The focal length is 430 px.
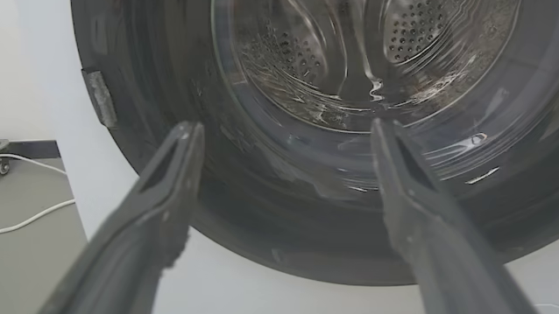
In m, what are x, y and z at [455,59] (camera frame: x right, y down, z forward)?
(0.169, -0.094, 0.400)

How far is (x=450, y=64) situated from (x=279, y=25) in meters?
0.172

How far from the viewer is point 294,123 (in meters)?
0.415

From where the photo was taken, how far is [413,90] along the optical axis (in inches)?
16.43

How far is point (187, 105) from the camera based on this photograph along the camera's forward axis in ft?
1.163

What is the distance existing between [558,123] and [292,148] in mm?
239

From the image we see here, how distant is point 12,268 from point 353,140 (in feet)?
2.361

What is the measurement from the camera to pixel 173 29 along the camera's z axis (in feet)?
1.071

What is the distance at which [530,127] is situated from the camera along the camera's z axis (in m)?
0.379

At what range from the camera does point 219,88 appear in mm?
368

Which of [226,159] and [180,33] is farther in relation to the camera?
[226,159]

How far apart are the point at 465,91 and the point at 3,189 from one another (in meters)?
1.038

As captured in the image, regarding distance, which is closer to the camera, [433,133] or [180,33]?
[180,33]

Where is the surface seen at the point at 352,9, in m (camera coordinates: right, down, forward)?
(0.064, -0.130, 0.367)

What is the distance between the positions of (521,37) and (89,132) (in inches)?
15.83

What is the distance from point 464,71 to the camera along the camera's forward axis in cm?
40.9

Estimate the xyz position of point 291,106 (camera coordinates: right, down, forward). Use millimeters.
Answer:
(11, -48, 407)

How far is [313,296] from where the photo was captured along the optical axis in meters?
0.506

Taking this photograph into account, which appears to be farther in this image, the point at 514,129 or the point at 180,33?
the point at 514,129

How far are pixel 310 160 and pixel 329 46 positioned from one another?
0.111 m

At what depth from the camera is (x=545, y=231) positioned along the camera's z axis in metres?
0.394
